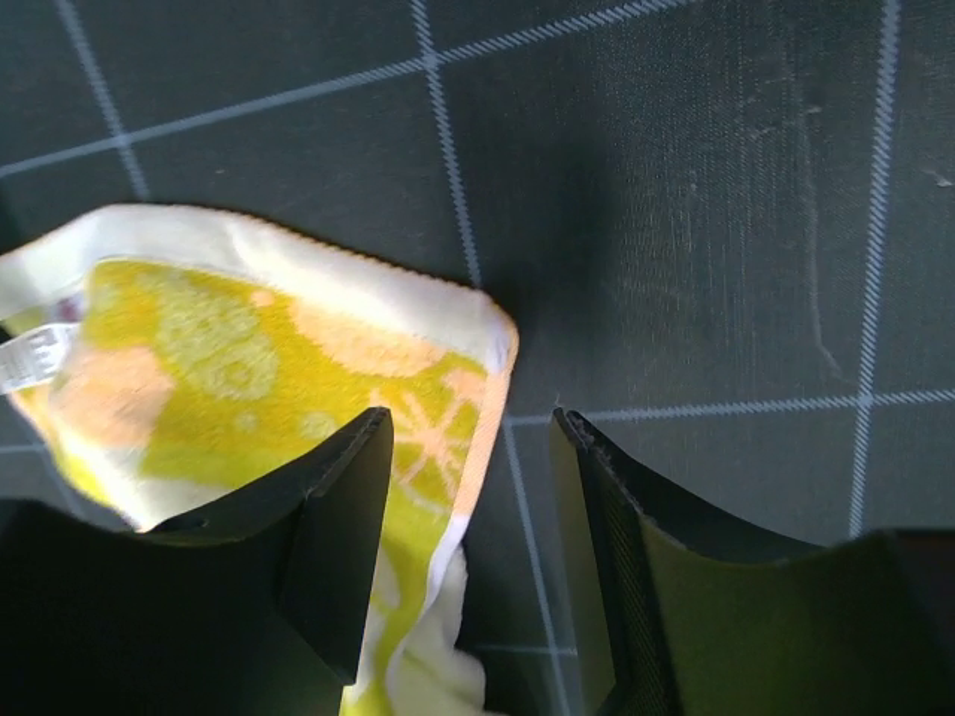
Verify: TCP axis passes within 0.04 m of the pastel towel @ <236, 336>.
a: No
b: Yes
a
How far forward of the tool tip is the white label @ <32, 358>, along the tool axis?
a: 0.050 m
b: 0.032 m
a
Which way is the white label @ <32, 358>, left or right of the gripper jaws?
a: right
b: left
b
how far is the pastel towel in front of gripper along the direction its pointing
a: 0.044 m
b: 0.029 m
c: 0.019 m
a
